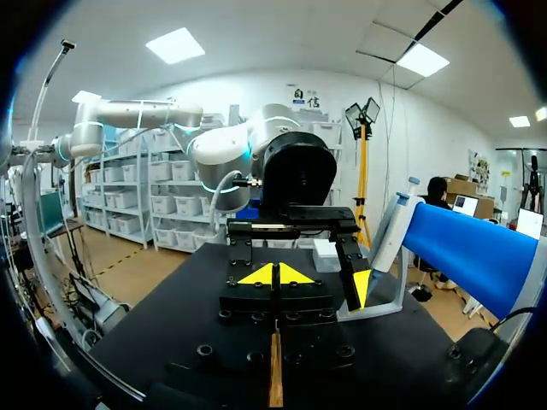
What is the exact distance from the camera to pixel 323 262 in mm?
510

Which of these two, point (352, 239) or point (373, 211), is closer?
point (352, 239)

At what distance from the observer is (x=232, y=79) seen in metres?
2.19

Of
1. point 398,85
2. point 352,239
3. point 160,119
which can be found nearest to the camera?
point 352,239

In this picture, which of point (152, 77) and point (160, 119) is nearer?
point (160, 119)

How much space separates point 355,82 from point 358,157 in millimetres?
1181

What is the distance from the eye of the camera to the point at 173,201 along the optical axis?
2084mm

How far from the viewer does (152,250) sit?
201.6 cm

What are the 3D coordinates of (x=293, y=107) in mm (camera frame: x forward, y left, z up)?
(2200, -219, 1239)

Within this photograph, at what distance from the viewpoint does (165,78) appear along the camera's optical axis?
6.596 ft

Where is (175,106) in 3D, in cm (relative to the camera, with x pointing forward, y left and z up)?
(49.2, 35.1, 32.2)

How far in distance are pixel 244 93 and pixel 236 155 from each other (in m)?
2.42

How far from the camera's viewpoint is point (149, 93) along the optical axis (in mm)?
2271

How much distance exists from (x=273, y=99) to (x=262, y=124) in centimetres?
229.0

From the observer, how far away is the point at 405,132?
2.13 m

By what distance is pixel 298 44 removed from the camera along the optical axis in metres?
1.56

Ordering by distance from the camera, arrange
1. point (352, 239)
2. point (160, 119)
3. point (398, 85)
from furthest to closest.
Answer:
1. point (398, 85)
2. point (160, 119)
3. point (352, 239)

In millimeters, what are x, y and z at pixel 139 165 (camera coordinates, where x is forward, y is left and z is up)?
(1885, 1854, 459)

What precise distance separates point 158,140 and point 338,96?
2.49 metres

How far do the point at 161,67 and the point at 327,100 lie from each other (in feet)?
8.24

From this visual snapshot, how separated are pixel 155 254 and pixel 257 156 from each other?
2.45m

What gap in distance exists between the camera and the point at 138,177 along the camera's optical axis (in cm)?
188.9
